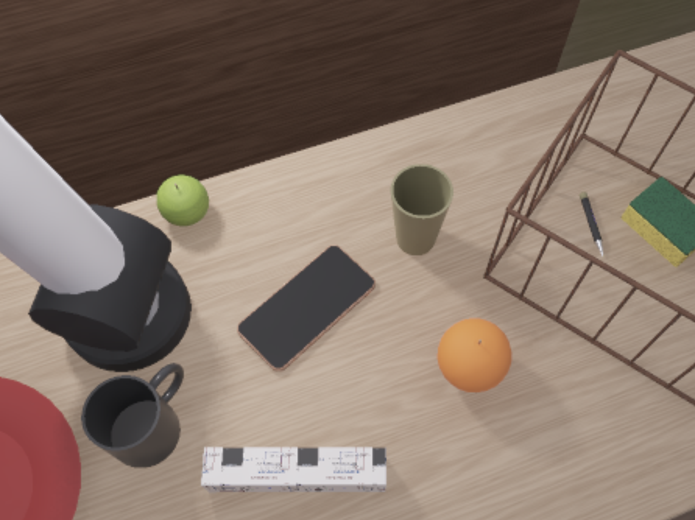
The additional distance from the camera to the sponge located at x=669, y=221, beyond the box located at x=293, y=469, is 12.3 centimeters.
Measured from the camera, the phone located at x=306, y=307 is 88.4 centimeters away.
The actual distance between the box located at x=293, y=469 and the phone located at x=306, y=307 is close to 19.7 centimeters.
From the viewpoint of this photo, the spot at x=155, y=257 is 79.9 centimeters away.
